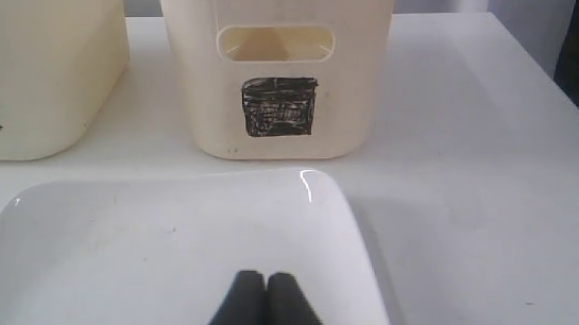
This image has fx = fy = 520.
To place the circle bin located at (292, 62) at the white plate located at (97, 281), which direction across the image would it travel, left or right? left
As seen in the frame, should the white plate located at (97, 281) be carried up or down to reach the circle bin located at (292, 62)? up
